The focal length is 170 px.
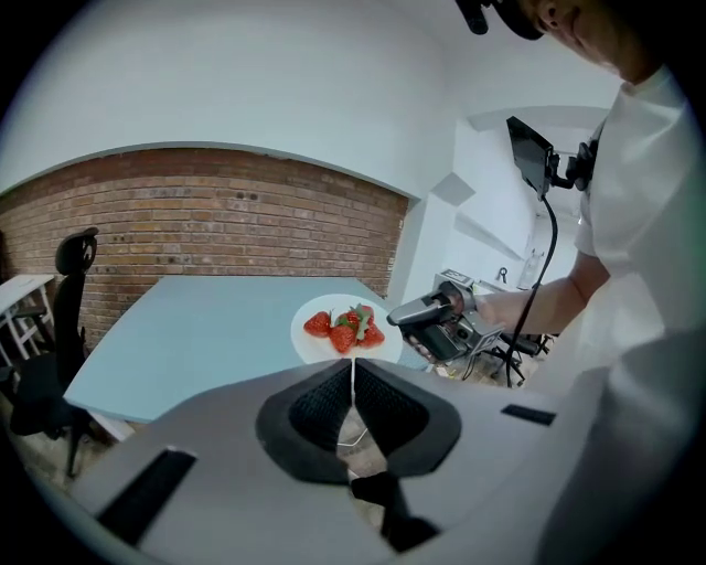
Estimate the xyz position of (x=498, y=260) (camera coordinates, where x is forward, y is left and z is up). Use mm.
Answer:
(2608, -2791, 381)

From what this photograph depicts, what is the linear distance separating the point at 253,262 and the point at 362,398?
997mm

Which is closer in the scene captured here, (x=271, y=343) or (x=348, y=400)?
(x=348, y=400)

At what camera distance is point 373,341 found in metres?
0.204

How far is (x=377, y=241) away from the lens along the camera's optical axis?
1.244m

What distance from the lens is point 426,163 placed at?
3.396ft

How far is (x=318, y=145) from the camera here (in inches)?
27.38

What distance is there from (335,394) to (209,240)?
1038mm

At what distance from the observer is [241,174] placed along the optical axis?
0.687 meters

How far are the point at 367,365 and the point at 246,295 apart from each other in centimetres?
78.7

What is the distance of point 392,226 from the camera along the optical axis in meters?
1.261

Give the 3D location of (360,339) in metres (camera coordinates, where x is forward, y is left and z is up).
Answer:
(0.199, -0.009, -0.073)

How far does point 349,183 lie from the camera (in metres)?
0.976

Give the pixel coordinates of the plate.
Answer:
(303,337)

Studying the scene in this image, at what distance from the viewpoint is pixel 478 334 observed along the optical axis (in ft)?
0.667

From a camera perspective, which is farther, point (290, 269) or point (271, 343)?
point (290, 269)

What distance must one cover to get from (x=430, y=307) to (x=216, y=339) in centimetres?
58.9
